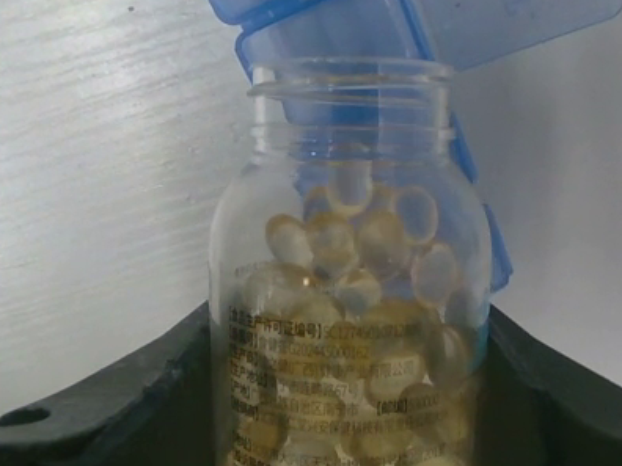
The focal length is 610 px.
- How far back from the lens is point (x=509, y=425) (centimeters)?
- About 9.4 cm.
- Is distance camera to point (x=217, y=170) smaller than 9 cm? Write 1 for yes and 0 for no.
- 0
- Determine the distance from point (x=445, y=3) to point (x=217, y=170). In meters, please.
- About 0.075 m.
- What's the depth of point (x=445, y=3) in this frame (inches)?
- About 5.1 in.
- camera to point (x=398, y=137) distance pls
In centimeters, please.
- About 10.1 cm.
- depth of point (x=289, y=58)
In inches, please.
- About 5.4 in.
